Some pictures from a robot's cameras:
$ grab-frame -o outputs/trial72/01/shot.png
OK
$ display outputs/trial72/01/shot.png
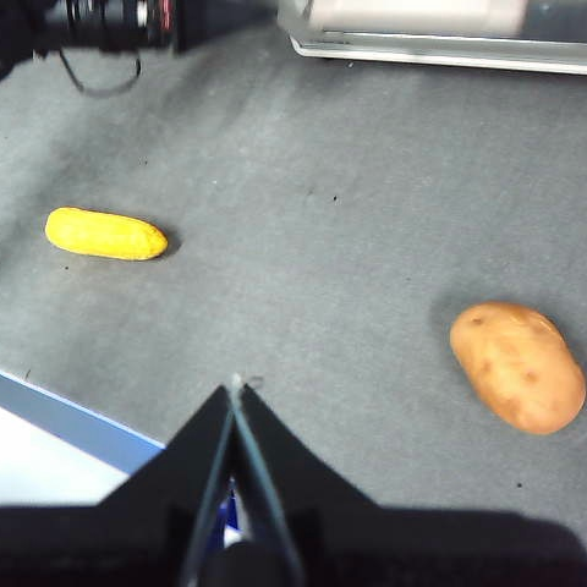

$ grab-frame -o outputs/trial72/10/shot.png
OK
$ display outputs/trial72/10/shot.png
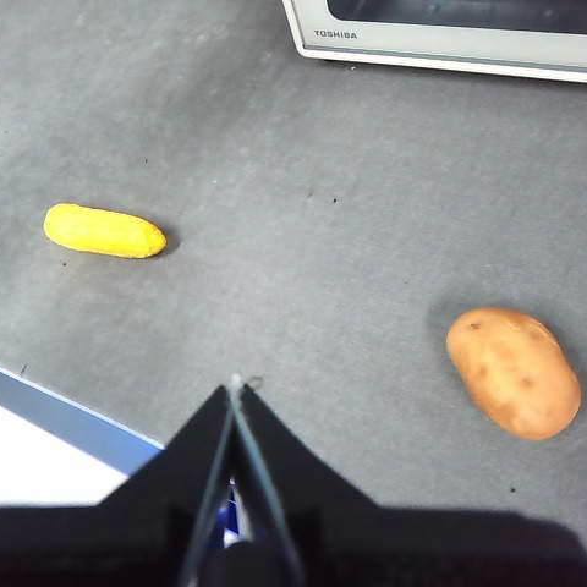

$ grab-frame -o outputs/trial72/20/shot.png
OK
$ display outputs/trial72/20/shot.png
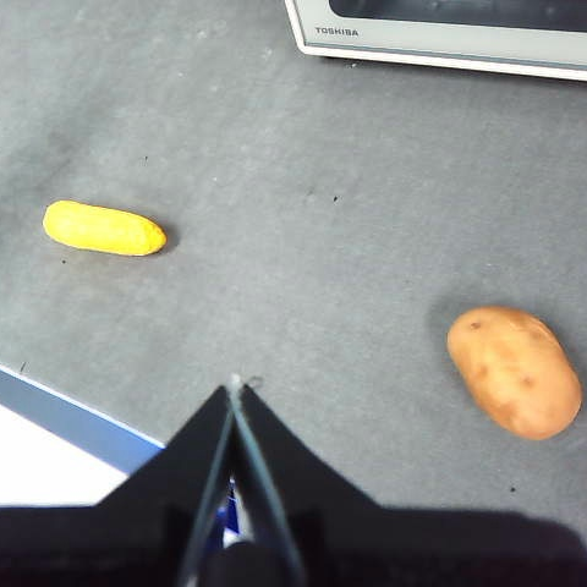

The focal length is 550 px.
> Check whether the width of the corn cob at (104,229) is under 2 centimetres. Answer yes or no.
No
